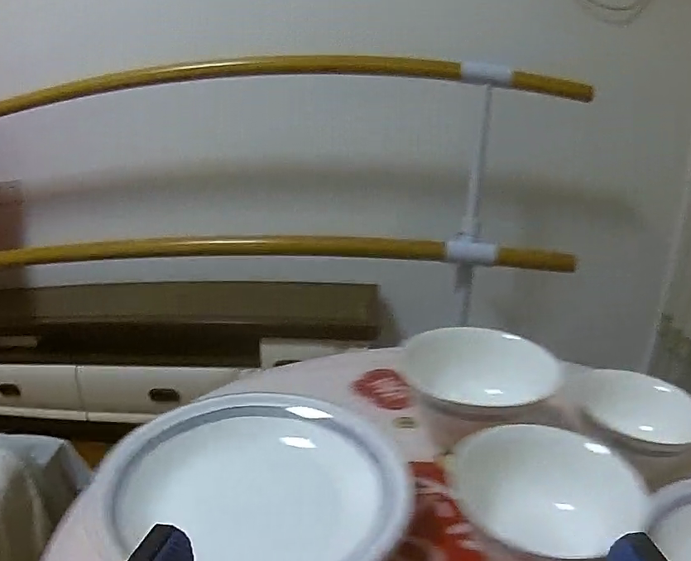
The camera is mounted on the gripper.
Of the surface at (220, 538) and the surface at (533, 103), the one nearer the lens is the surface at (220, 538).
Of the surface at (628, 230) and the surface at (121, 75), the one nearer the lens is the surface at (121, 75).
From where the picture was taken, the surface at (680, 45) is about 141 centimetres away.
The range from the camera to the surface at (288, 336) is 147 centimetres.
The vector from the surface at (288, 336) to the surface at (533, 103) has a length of 106 centimetres.
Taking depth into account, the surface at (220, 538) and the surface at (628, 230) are 172 centimetres apart.
